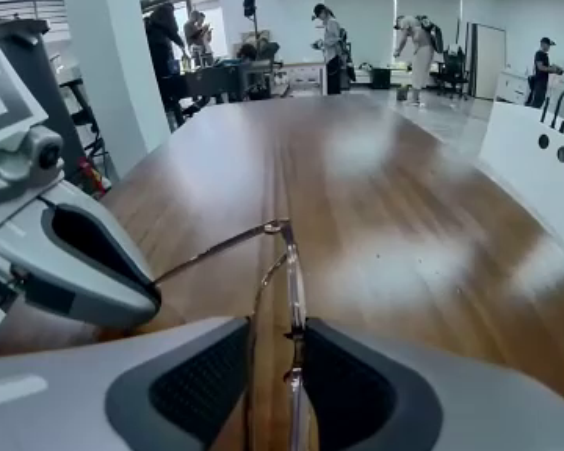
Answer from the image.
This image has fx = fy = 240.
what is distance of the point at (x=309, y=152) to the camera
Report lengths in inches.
15.0

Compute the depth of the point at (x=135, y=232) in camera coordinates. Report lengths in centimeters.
25.2

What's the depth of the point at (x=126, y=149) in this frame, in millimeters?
910

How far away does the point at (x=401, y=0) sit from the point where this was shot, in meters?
3.516

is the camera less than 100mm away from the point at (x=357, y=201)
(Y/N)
N

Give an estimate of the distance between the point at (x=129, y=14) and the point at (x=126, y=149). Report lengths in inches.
22.8

